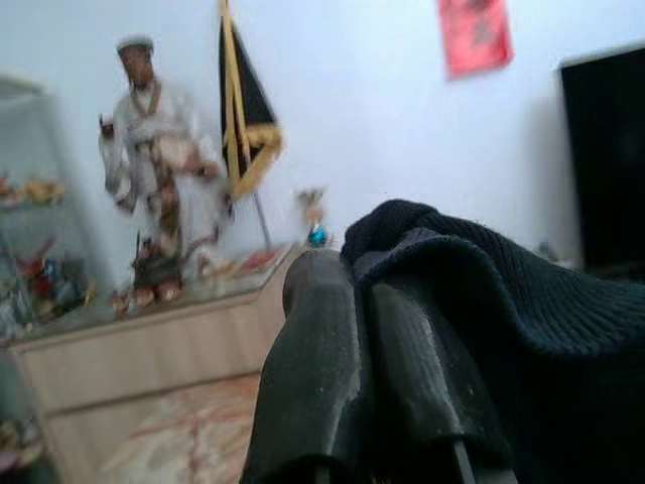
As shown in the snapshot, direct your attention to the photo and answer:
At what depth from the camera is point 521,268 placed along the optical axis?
0.086m

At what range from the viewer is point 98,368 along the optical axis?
867mm

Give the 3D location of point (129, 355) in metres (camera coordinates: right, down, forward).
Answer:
(-0.422, 0.242, 0.861)

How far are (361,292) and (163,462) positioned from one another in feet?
2.157

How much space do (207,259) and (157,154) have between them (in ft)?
1.382

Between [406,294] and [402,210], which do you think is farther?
[402,210]

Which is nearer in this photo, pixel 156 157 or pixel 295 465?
pixel 295 465

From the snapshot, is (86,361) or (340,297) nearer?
(340,297)

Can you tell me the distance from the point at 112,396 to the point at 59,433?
0.152 metres

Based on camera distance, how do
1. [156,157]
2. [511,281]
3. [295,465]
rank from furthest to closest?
[156,157] > [511,281] > [295,465]

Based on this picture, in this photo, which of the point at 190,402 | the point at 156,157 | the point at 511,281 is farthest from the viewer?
the point at 156,157

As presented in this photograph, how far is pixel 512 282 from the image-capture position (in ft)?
0.276

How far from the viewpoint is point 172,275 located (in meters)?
0.990

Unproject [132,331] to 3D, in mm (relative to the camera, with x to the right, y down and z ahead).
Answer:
(-412, 190, 856)

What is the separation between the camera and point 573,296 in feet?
0.272

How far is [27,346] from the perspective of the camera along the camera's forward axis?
86.8 centimetres

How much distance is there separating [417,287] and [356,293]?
1.1 cm

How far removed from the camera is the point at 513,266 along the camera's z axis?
8.6 cm

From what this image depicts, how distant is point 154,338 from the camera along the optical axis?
855mm

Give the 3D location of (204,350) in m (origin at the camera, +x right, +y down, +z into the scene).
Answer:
(-0.260, 0.229, 0.854)

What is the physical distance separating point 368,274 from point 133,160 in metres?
1.452

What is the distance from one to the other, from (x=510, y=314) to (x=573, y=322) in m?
0.014

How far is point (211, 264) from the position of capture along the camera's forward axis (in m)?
1.155
